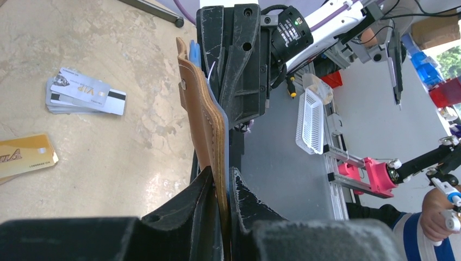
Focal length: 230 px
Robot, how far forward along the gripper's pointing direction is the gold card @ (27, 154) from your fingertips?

12.8 centimetres.

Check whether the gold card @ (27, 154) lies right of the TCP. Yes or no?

No.

